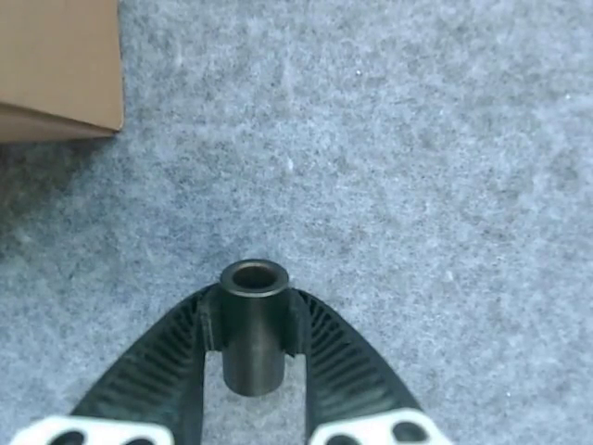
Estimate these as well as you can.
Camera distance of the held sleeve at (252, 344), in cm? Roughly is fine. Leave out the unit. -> 11
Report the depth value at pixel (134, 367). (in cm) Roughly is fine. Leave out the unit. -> 9
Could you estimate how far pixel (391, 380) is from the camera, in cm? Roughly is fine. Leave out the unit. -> 9
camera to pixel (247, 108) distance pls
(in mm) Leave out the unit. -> 131
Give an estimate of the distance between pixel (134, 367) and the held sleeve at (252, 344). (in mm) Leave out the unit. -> 31
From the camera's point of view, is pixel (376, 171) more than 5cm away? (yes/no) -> yes
